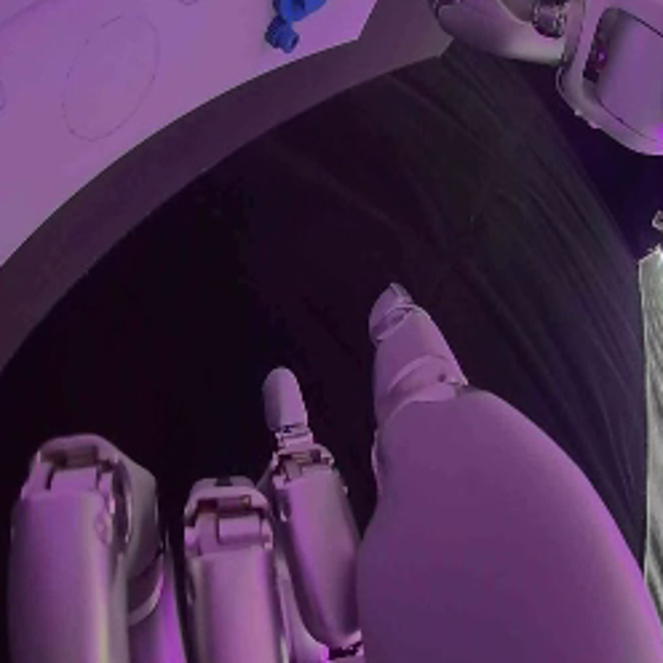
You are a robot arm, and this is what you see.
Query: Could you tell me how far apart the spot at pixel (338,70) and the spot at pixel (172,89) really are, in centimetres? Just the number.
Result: 27.7
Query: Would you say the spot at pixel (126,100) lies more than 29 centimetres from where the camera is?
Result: no
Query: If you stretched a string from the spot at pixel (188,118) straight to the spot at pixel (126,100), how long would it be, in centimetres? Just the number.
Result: 7.8
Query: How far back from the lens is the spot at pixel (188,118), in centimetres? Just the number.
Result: 27.6
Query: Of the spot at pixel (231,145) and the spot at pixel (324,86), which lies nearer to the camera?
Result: spot at pixel (231,145)
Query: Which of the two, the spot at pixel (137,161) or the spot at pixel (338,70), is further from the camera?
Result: spot at pixel (338,70)
